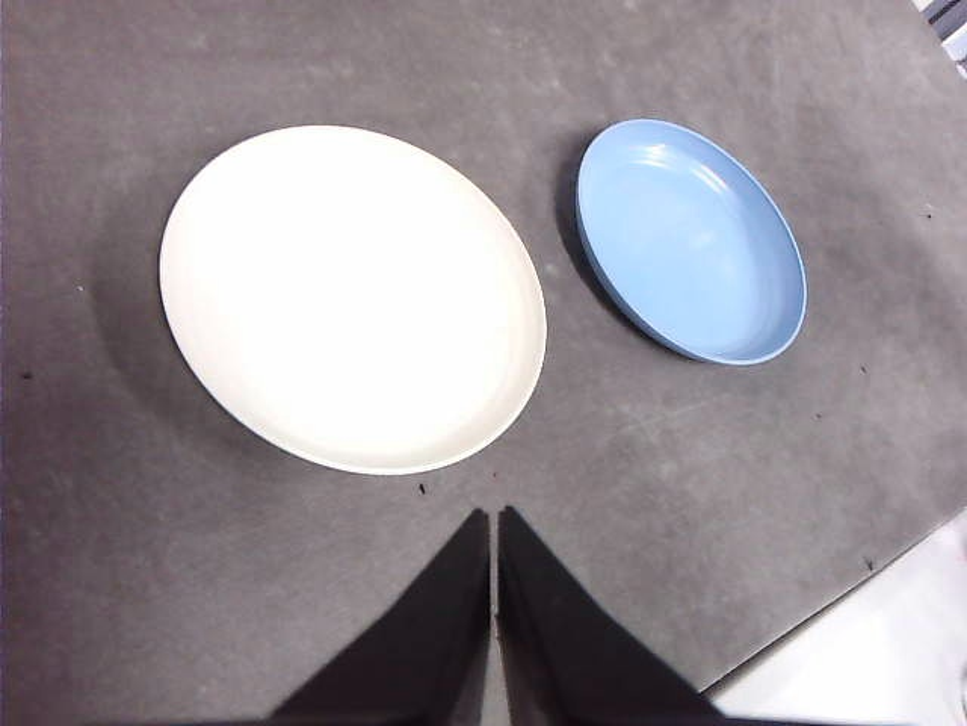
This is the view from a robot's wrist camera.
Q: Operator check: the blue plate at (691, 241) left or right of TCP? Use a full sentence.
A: Horizontally, the blue plate at (691, 241) is offset from the gripper to the right.
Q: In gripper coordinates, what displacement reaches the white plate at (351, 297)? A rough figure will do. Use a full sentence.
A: In the end effector's own frame, reaching the white plate at (351, 297) takes a move of 3 in to the left, 1 in down and 10 in forward.
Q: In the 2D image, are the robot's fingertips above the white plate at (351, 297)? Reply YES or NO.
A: NO.
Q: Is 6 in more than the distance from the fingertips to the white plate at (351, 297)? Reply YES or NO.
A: NO
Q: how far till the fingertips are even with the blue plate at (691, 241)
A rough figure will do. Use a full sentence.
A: The forward distance from the fingertips along the approach axis to the blue plate at (691, 241) is 16 in.
